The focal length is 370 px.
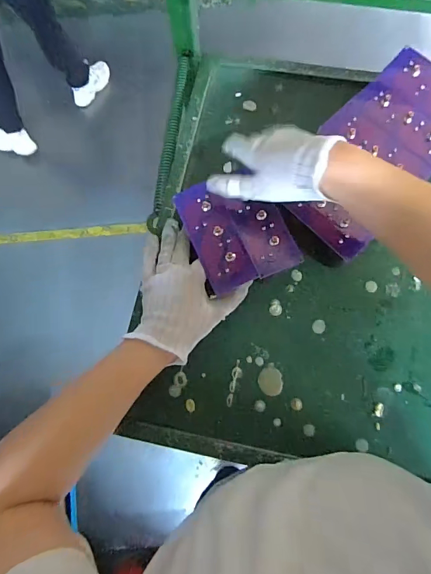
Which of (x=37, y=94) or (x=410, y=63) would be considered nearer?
(x=410, y=63)

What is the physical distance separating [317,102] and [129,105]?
1.843 m

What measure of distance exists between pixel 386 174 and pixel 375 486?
254mm

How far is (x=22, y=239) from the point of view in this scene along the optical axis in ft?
5.285

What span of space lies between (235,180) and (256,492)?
0.295 metres

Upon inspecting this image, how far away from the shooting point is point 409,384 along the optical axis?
42.8cm

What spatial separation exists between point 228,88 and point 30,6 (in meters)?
1.526

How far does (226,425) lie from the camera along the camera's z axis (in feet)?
1.389

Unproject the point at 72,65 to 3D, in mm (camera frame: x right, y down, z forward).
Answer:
(-690, -1074, 1806)

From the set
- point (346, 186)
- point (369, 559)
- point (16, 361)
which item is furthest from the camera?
point (16, 361)

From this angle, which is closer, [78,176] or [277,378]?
[277,378]

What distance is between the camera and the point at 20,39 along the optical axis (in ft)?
5.244

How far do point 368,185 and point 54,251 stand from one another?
1.506 m

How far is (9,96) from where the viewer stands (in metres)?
1.661

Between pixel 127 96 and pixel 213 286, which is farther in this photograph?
pixel 127 96

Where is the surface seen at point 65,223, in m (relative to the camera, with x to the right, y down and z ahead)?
(-0.918, -0.390, 2.282)

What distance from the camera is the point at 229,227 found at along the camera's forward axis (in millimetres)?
434

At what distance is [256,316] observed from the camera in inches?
18.15

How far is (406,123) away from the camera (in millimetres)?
462

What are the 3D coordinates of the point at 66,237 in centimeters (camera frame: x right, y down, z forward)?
(-65.6, -22.0, 164.9)

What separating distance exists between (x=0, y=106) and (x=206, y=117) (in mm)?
1590

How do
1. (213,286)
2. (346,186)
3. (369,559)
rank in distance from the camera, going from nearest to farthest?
1. (369,559)
2. (346,186)
3. (213,286)

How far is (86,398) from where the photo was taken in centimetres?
36.5
